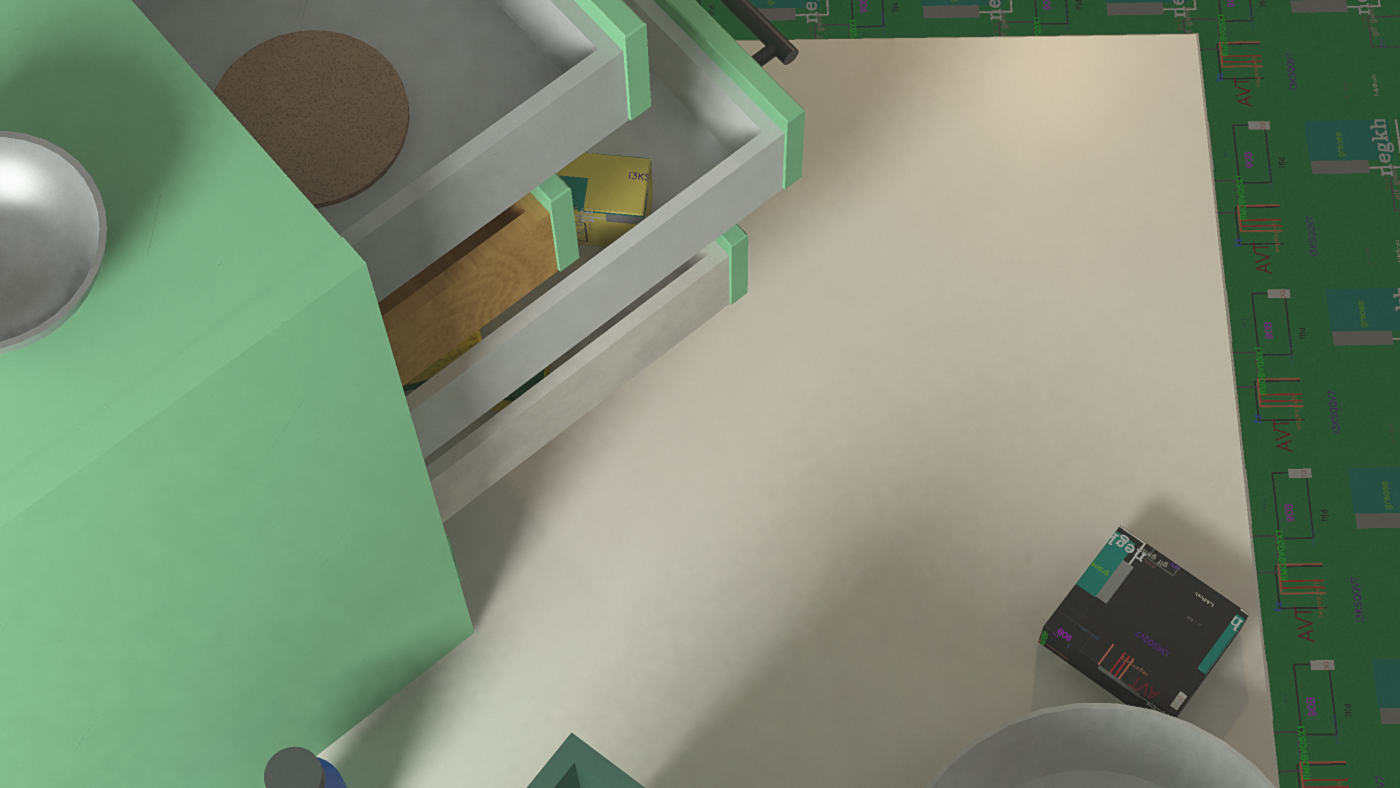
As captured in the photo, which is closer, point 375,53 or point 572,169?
point 375,53

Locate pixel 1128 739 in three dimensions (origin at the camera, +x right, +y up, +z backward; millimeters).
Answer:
(239, -193, -1392)

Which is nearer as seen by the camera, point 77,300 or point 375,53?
point 77,300

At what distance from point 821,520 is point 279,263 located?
20.95 inches

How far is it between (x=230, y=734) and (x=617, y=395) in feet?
1.10

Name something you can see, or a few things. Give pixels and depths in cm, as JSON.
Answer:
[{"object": "coaster", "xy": [320, 110], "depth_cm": 114.8}]

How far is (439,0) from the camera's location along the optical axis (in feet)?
3.86

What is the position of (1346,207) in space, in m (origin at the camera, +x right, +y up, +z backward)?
(0.645, 0.186, -2.486)

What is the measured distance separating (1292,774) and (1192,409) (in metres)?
0.85

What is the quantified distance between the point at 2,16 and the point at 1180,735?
2.410ft

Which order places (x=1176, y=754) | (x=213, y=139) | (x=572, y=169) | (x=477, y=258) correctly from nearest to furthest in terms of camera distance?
(x=213, y=139)
(x=477, y=258)
(x=572, y=169)
(x=1176, y=754)

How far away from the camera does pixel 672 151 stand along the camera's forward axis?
1350mm

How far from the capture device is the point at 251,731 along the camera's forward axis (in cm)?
132.3

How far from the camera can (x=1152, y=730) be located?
1.39 meters

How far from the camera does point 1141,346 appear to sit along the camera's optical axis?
1.52 metres

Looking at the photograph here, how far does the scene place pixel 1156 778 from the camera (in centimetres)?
140.3

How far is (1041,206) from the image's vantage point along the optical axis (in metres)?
1.56

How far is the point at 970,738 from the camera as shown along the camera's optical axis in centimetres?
142.1
